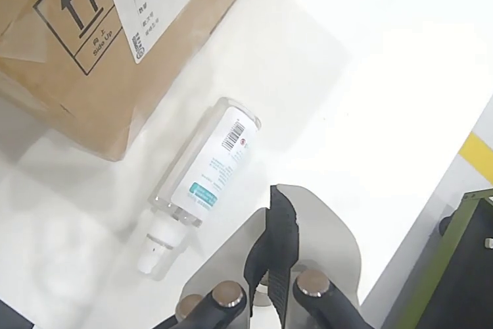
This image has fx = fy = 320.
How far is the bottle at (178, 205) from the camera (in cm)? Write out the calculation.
Physical size ≈ 14.0 cm
Edges: (138, 267), (244, 107)
Size in the image = √((244 - 138)² + (267 - 107)²) = 192 px
Depth = focal length · physical size / size in the image = 320 · 14.0 / 192 = 23.3 cm
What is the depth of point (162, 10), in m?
0.179
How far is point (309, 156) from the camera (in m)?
0.283
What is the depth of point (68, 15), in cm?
11.7
